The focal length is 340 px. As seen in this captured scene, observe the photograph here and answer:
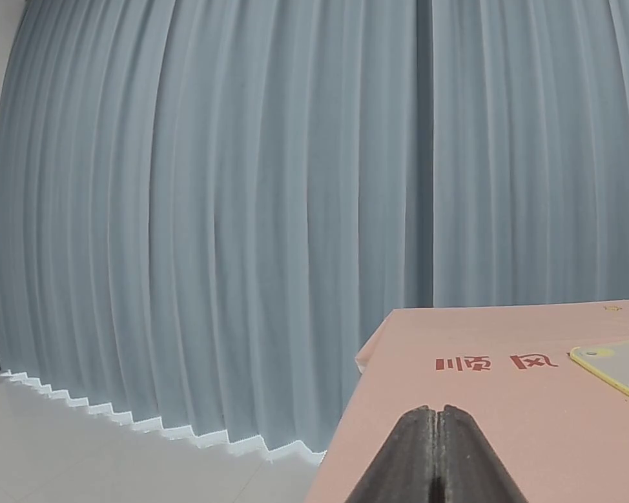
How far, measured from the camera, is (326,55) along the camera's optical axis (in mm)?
1229

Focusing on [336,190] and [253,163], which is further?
[253,163]

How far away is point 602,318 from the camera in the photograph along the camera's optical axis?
1.396 ft

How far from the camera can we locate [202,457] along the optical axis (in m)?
1.35

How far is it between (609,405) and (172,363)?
5.430 ft

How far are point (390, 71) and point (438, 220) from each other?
588 mm

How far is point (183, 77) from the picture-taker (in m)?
1.42

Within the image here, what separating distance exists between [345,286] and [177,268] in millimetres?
747

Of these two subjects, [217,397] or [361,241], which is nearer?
[361,241]

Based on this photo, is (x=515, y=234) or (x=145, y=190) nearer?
(x=515, y=234)

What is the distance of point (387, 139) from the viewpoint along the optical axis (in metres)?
1.15

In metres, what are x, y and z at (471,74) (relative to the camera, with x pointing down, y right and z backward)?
(-0.671, 0.545, -1.058)

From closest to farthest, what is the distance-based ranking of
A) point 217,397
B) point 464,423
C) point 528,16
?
point 464,423, point 528,16, point 217,397

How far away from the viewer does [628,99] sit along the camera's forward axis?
2.710 ft

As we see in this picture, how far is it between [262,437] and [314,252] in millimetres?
854

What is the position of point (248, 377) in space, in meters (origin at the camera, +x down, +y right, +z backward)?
(0.533, -0.300, -1.442)

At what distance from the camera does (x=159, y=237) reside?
4.945ft

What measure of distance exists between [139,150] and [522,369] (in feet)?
5.61

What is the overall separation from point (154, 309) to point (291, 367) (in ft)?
2.24

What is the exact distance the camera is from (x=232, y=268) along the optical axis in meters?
1.40

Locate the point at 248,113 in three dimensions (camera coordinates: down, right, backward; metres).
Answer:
(-0.547, -0.284, -1.343)

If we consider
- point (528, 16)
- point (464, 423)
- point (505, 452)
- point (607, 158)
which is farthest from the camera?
point (528, 16)

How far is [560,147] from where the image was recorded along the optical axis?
3.153 feet
